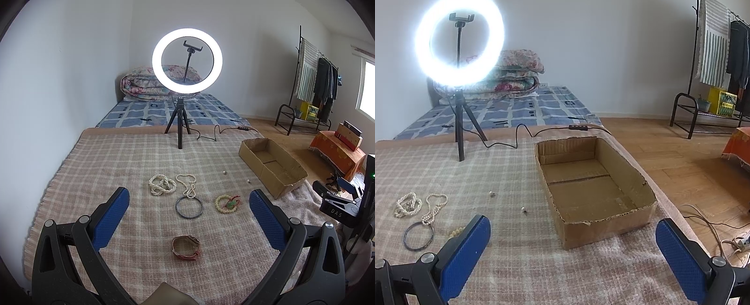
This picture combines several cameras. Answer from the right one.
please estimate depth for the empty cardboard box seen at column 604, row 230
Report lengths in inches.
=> It's about 11.0 inches away.
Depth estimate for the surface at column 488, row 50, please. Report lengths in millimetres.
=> Roughly 453 millimetres from the viewpoint.
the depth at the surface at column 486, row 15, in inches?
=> That's 15.7 inches.
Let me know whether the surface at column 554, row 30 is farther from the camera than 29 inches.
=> Yes.
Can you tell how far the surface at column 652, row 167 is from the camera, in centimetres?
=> About 115.1 centimetres from the camera.
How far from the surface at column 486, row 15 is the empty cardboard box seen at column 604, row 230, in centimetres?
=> Looks like 55.0 centimetres.
